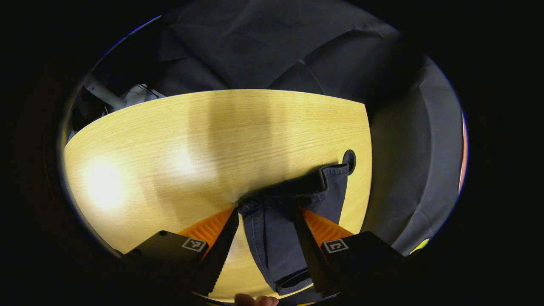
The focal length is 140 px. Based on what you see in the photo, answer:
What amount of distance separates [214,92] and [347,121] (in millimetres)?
272

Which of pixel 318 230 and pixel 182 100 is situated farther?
pixel 182 100

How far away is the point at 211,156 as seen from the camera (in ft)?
0.47

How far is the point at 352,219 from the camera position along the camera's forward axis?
0.33 metres

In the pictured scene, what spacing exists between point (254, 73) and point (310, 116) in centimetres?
44.5

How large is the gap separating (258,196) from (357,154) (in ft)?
0.88

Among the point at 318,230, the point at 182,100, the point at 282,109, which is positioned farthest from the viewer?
the point at 282,109

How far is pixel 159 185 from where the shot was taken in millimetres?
114

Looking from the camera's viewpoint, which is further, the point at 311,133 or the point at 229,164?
the point at 311,133

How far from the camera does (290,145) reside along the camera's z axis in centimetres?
19.1

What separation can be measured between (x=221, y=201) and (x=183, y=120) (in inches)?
4.65

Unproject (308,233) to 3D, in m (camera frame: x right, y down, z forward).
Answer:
(0.031, 0.074, 0.094)

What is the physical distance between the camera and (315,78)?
43.6 centimetres

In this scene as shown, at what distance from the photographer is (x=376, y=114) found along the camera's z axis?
29.5 cm

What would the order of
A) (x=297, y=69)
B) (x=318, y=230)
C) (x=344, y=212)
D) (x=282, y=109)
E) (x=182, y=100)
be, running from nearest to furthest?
(x=318, y=230), (x=182, y=100), (x=282, y=109), (x=344, y=212), (x=297, y=69)

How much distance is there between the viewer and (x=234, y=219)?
0.13 metres

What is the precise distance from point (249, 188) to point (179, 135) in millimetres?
113

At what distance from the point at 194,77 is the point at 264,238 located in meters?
0.83

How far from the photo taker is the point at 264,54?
37.6 centimetres

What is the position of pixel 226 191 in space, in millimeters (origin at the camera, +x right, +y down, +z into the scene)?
(-54, 49, 154)

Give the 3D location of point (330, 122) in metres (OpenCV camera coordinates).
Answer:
(0.112, -0.072, 0.233)

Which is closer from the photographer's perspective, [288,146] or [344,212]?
[288,146]

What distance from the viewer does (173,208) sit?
0.399ft
